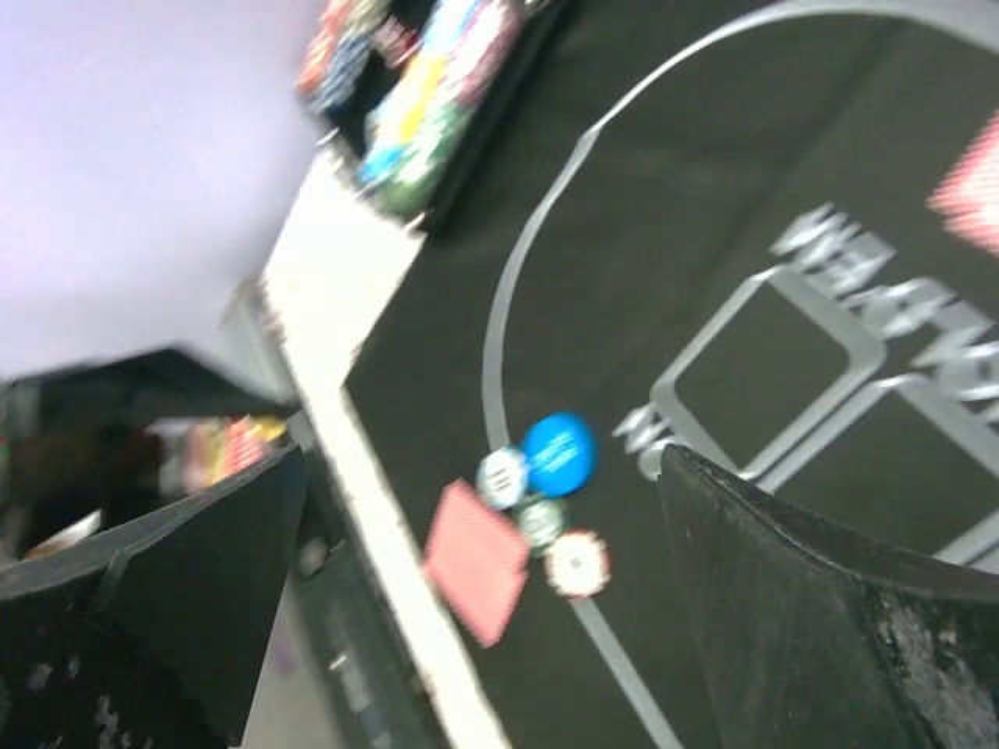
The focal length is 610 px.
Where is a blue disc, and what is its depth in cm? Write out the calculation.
Pixel: (559, 448)
Endpoints: (552, 416), (568, 492)
Size in the image = √((568 − 552)² + (492 − 416)²) = 78 px
Physical size ≈ 5.0 cm
Depth = focal length × physical size / size in the image = 610 × 5.0 / 78 = 39.1 cm
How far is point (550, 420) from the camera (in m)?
0.40
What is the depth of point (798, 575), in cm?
7.9
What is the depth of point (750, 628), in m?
0.10
